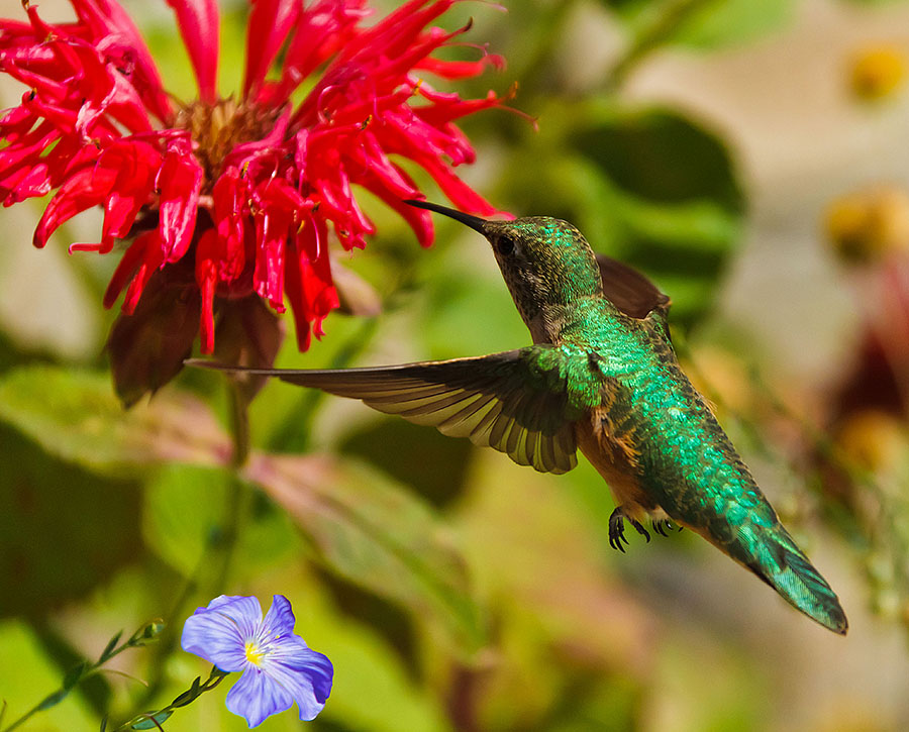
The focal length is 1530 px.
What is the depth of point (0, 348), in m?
0.28
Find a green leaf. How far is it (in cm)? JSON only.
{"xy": [375, 538], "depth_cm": 25.3}
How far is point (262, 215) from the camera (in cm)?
20.0
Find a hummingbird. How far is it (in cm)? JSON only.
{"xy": [591, 402], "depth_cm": 20.5}
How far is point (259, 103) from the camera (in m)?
0.23
